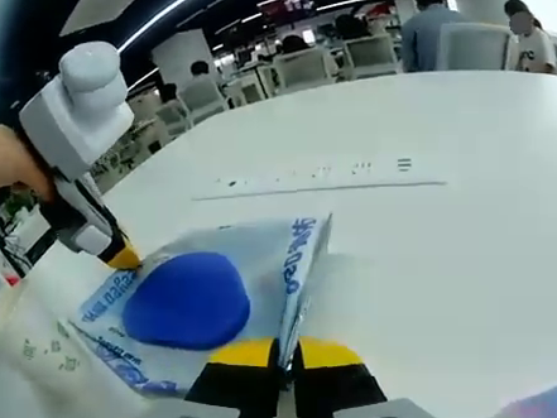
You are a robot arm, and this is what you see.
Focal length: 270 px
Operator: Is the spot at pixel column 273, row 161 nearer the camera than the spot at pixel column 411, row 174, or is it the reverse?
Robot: The spot at pixel column 411, row 174
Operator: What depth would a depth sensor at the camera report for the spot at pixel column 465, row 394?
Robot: ~72 mm
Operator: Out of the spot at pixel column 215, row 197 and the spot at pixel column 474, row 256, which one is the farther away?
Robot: The spot at pixel column 215, row 197
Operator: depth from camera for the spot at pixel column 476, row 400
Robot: ~67 mm
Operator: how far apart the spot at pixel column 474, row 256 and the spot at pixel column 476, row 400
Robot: ~88 mm
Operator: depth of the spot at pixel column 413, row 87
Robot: ~485 mm
